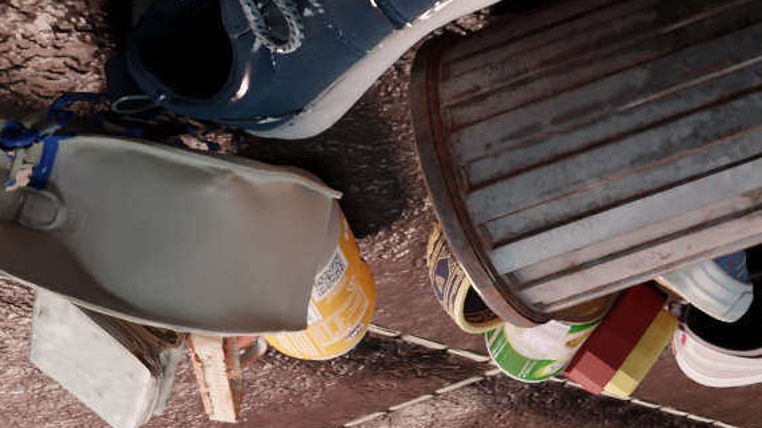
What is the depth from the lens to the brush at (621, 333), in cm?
87.5
